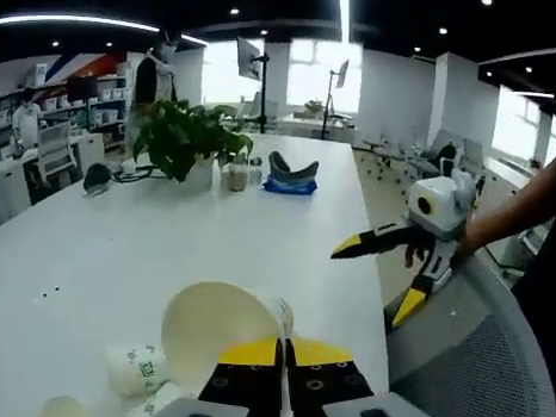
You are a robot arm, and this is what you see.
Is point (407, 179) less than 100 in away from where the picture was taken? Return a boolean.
false

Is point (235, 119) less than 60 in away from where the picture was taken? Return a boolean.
true

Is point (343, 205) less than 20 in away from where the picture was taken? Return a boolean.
false

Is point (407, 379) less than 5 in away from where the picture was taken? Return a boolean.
false

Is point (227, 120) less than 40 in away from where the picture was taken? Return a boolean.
true

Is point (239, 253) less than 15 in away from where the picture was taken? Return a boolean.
false

